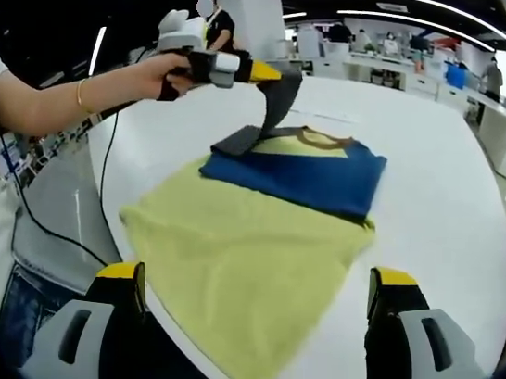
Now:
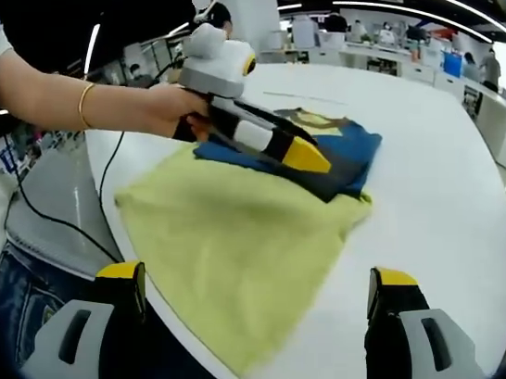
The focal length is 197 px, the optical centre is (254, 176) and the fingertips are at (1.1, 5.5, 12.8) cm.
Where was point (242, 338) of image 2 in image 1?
[250, 357]
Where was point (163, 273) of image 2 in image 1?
[172, 296]
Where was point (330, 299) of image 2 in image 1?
[335, 324]
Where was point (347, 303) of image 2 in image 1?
[350, 328]
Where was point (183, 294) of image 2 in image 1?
[193, 316]
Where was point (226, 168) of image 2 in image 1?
[233, 189]
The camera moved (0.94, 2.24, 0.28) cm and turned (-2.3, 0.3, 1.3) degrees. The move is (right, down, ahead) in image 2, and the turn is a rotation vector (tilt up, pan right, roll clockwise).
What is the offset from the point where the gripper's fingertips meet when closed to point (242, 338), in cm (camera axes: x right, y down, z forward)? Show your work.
In image 1: (250, 357)
Lens distortion: too large to triangulate
Depth ≈ 12.7 cm
Right of the camera ≈ -1.0 cm
Down from the camera ≈ 14.0 cm
From the fingertips = (right, down, depth) - fingertips = (-1.0, 14.0, 12.7) - (1.1, 5.5, 12.8) = (-2.1, 8.5, -0.1) cm
If I closed now, would that point be between the fingertips? no
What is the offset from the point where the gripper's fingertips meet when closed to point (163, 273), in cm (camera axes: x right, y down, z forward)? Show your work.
In image 1: (172, 296)
Lens distortion: too large to triangulate
Depth ≈ 18.7 cm
Right of the camera ≈ -10.3 cm
Down from the camera ≈ 11.1 cm
From the fingertips = (right, down, depth) - fingertips = (-10.3, 11.1, 18.7) - (1.1, 5.5, 12.8) = (-11.4, 5.6, 5.9) cm
If I closed now, would that point be between the fingertips? no
